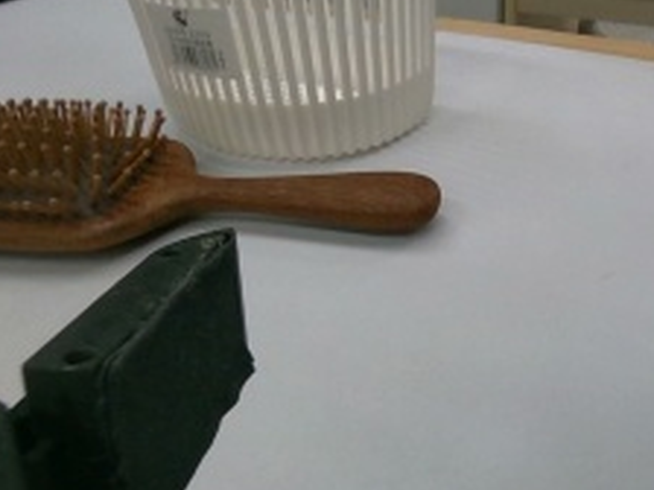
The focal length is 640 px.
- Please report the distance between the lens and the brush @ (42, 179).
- The camera is separated from the brush @ (42, 179) by 10.4 inches.
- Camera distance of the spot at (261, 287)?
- The camera depth at the spot at (261, 287) is 9.3 inches.
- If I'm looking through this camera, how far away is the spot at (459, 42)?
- The spot at (459, 42) appears at a camera distance of 16.8 inches.
